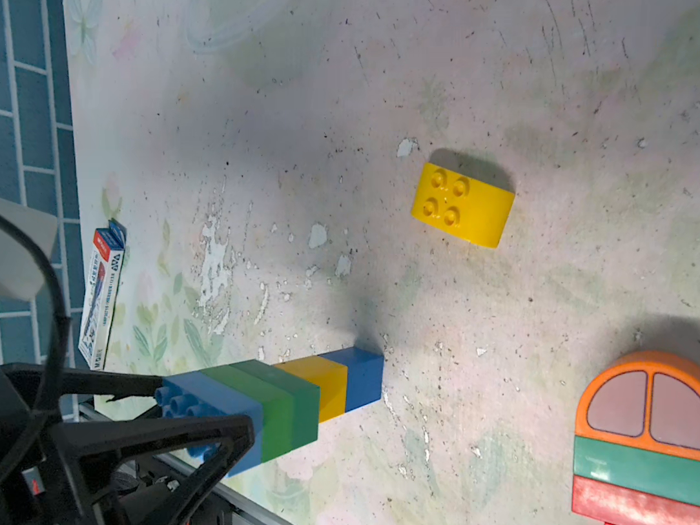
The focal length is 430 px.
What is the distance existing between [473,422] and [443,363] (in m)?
0.040

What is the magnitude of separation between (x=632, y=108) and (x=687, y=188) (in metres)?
0.045

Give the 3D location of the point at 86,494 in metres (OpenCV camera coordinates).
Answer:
(-0.086, 0.073, 0.151)

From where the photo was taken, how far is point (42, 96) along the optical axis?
0.723 metres

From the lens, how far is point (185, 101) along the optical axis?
0.500m

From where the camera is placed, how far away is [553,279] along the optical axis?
23.1 centimetres

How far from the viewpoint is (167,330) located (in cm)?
54.1

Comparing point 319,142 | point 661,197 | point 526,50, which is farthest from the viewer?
point 319,142

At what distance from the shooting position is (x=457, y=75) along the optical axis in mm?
276

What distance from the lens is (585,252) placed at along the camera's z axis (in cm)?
21.9

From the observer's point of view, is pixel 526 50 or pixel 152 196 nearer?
pixel 526 50

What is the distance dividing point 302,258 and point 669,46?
0.273m

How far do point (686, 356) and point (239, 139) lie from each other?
1.260ft

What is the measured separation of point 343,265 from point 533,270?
5.88 inches

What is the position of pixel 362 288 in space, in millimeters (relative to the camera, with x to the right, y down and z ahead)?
(12, 20, 329)

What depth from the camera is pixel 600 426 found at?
0.596 ft

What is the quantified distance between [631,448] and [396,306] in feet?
0.557

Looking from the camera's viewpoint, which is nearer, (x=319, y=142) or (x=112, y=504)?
(x=112, y=504)

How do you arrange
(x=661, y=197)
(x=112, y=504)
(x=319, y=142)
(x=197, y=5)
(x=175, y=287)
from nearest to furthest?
1. (x=112, y=504)
2. (x=661, y=197)
3. (x=319, y=142)
4. (x=197, y=5)
5. (x=175, y=287)

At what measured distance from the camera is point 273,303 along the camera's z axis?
1.321 ft

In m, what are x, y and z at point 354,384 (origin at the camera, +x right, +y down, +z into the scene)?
(0.005, 0.076, 0.285)

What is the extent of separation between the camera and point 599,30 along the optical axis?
0.220m
